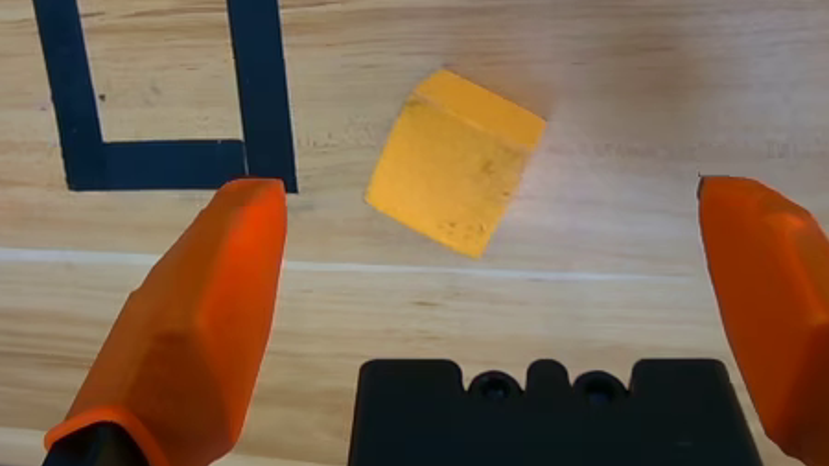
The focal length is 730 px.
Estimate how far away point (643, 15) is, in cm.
22.7
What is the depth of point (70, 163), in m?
0.29
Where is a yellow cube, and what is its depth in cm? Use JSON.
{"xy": [461, 142], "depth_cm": 21.0}
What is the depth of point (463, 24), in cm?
24.0
